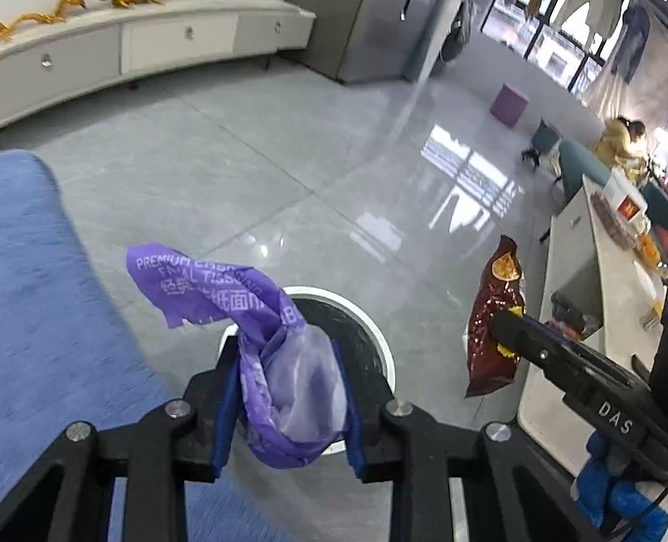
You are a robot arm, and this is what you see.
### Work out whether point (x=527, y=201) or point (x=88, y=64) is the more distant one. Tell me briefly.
It would be point (x=527, y=201).

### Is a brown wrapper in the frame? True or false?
true

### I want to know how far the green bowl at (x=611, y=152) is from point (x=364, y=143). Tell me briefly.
I can't answer that: there isn't a green bowl in the photo.

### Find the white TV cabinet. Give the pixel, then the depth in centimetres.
(x=130, y=47), 91.8 centimeters

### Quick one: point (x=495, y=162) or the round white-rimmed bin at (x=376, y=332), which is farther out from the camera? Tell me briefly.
Point (x=495, y=162) is deeper.

